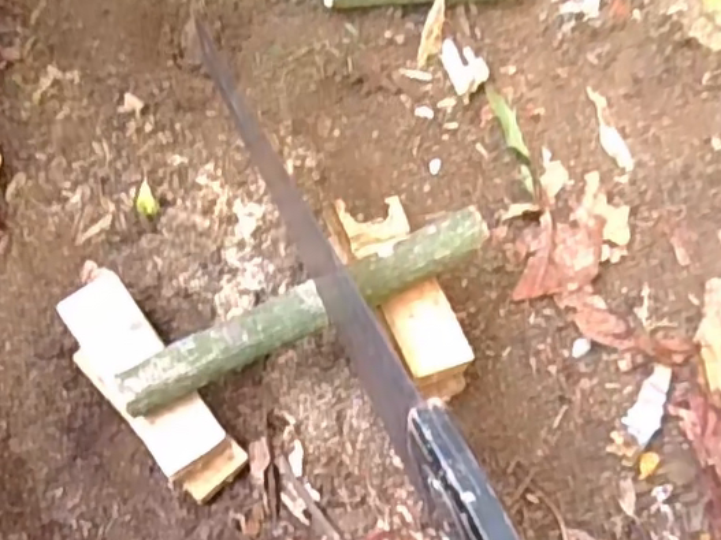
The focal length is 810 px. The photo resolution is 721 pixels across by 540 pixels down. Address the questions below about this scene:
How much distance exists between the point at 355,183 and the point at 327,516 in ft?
0.91

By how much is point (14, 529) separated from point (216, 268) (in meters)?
0.25

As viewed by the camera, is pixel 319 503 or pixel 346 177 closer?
pixel 319 503

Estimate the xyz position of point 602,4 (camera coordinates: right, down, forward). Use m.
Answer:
(0.220, -0.239, 0.793)

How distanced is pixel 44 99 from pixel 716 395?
606 mm

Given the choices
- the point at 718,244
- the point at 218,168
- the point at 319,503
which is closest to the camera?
the point at 319,503

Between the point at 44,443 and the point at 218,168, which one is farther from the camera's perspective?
the point at 218,168

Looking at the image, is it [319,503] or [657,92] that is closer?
[319,503]

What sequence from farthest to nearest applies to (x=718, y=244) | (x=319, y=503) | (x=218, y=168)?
(x=718, y=244) > (x=218, y=168) > (x=319, y=503)

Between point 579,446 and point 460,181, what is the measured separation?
24.4 centimetres

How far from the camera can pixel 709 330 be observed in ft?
2.29

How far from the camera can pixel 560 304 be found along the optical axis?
70.3 centimetres

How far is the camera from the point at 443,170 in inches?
28.26

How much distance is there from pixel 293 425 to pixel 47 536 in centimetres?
20.0

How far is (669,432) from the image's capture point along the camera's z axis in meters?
0.67

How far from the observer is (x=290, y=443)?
0.60m

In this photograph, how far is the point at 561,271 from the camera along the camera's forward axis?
70.0 cm

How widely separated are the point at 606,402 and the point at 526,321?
0.09 metres

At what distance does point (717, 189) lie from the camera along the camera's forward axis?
78.3cm

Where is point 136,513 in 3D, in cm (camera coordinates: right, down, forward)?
(-16.8, 18.3, 58.4)

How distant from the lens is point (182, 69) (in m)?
0.70

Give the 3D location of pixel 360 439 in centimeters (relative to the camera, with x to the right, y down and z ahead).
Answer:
(0.0, 13.4, 62.8)

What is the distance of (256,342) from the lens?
55.4 cm
